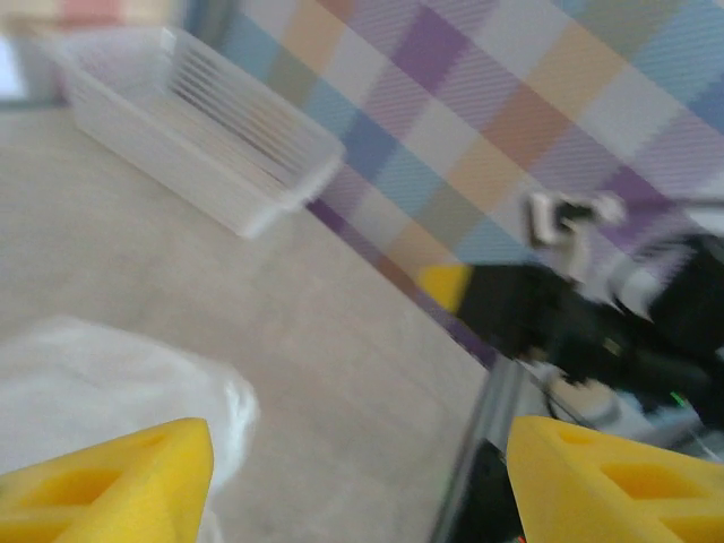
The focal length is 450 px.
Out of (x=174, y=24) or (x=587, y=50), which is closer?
(x=587, y=50)

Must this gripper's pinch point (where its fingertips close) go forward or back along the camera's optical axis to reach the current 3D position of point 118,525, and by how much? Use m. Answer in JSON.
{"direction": "back", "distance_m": 0.033}

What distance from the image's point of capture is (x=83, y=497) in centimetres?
7.2

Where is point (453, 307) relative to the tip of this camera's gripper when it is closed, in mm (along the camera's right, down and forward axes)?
(63, -13, 198)

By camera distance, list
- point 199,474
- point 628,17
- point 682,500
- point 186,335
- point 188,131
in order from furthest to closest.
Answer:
point 188,131, point 628,17, point 186,335, point 199,474, point 682,500

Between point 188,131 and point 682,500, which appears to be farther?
point 188,131

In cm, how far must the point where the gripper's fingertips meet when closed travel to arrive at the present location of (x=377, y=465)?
42.7

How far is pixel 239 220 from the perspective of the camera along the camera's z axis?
1.900 feet

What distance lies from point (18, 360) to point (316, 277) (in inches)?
14.02

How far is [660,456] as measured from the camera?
71 millimetres

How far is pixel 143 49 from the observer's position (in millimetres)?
644

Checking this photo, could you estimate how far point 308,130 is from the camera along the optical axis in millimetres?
718

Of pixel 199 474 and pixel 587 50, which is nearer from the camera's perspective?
pixel 199 474

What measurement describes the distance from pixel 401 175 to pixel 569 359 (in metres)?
0.48

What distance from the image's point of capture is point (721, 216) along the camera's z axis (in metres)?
0.56

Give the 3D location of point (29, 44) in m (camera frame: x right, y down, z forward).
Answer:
(-0.396, -0.278, 0.535)

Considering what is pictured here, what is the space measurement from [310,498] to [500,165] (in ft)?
1.66

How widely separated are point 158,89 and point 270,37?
0.20 metres

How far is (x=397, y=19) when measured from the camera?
632 mm

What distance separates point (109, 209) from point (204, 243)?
0.375 feet

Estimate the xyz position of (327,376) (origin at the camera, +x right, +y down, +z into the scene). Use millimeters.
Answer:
(-33, 122, 528)

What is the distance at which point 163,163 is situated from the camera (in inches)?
21.93

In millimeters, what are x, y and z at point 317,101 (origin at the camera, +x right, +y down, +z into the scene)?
(-63, -285, 734)

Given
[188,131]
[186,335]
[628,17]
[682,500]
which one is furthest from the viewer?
[188,131]

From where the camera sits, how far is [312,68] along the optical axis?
716 mm

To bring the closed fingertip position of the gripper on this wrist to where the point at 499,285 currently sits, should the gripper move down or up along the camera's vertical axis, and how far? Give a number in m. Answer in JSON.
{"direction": "up", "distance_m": 0.027}

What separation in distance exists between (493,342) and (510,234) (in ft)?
1.44
